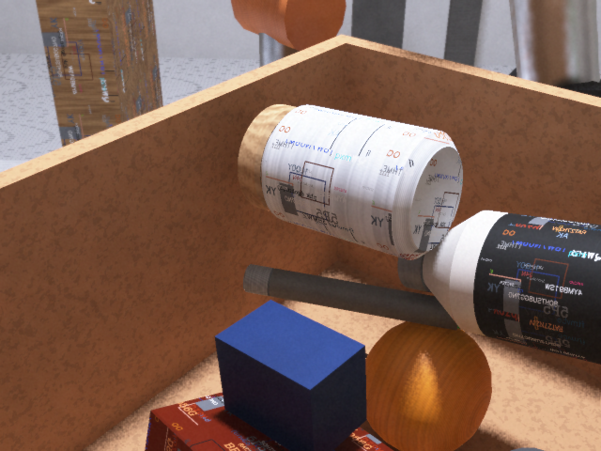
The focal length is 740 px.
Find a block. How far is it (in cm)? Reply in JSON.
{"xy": [293, 378], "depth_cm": 27.3}
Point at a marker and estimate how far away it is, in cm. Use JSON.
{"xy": [347, 296], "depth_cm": 38.4}
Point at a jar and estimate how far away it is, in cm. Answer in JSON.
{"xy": [353, 177], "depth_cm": 32.9}
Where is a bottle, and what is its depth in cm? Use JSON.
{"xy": [518, 281], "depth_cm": 31.5}
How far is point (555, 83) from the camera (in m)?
0.502
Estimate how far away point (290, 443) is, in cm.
29.1
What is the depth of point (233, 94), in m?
0.402
